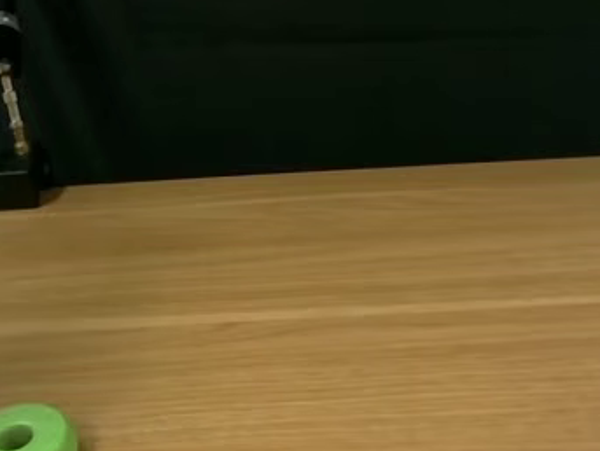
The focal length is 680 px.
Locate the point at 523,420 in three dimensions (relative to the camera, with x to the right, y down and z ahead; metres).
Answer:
(0.109, 0.095, 0.334)

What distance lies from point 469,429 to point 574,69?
0.49 meters

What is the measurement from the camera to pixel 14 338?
15.84 inches

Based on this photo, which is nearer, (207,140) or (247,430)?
(247,430)

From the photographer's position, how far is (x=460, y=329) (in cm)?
40.3

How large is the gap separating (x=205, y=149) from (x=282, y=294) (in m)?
0.34

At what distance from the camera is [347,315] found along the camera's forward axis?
41.8 centimetres

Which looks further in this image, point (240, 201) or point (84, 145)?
point (84, 145)

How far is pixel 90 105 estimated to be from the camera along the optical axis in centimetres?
71.7

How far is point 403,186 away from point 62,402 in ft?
1.15

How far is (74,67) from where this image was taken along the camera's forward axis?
27.55 inches

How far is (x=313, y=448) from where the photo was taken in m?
0.32

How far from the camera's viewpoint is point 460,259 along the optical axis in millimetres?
477

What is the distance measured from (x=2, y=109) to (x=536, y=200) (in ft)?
1.72

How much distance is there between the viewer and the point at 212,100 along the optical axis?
0.72 meters

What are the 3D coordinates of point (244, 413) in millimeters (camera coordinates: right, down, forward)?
(-29, 96, 340)

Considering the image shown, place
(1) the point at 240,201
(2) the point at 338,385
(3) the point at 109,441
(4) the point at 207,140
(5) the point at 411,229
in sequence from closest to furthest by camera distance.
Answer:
(3) the point at 109,441
(2) the point at 338,385
(5) the point at 411,229
(1) the point at 240,201
(4) the point at 207,140

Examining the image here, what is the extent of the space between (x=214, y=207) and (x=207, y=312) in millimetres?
160

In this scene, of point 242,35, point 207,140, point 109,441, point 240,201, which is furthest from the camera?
point 207,140

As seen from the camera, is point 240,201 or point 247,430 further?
point 240,201

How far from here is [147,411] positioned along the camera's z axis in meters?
0.34

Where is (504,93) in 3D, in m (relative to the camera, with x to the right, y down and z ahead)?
(0.206, -0.133, 0.719)

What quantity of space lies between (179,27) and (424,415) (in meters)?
0.49
